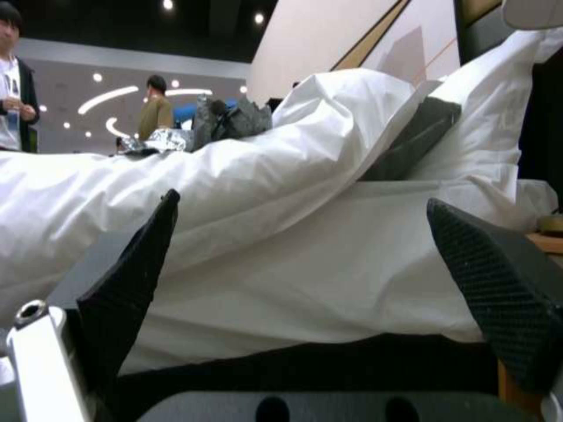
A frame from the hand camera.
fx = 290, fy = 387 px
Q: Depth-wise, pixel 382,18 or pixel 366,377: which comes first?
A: Pixel 366,377, by the look of it.
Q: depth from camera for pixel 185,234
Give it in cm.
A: About 36.0 cm from the camera.
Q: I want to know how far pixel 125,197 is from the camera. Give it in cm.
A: It's roughly 33.9 cm from the lens.
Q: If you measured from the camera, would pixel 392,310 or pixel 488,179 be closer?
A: That would be pixel 392,310.
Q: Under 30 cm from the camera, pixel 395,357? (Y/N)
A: N
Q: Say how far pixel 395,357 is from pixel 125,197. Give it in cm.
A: Close to 47.8 cm.
